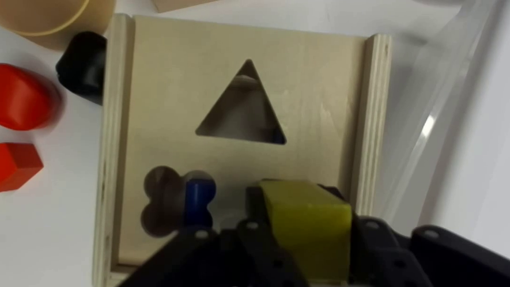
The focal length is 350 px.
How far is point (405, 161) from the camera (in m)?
0.213
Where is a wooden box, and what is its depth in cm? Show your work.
Position in the image: (175, 58)
Opposite edges: (100, 151), (376, 170)
Size in the image = sqrt((376 - 100)**2 + (170 - 151)**2) = 277 px
Real size ~ 14.2 cm
Distance from the camera = focal length * real size / size in the image = 350 * 14.2 / 277 = 17.9 cm
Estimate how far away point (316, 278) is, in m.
0.136
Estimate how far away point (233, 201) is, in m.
0.184
